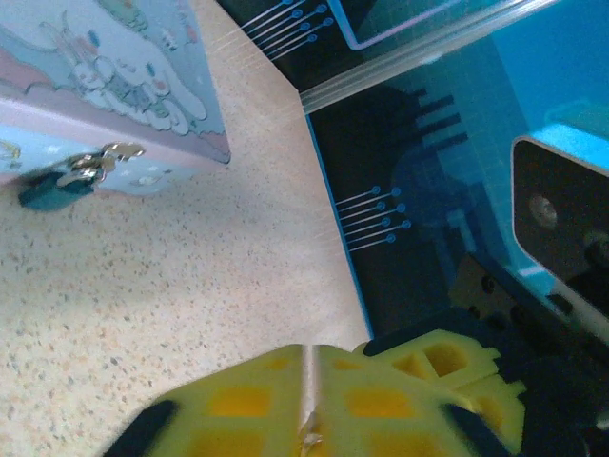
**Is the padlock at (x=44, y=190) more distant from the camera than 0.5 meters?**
No.

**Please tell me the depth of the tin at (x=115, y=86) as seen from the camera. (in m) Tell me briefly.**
Roughly 0.170 meters from the viewpoint.

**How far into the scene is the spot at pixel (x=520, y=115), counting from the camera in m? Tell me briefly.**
The camera is 0.723 meters from the spot at pixel (x=520, y=115).

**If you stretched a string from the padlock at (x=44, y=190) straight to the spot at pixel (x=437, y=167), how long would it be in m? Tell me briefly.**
That's roughly 0.728 meters.

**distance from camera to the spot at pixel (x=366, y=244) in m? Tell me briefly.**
The depth is 0.816 meters.

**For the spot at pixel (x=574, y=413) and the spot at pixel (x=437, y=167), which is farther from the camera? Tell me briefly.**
The spot at pixel (x=437, y=167) is more distant.

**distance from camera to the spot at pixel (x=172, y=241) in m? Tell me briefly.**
Depth: 0.286 meters.

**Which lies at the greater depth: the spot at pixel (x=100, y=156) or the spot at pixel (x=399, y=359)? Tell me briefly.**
My answer is the spot at pixel (x=100, y=156).

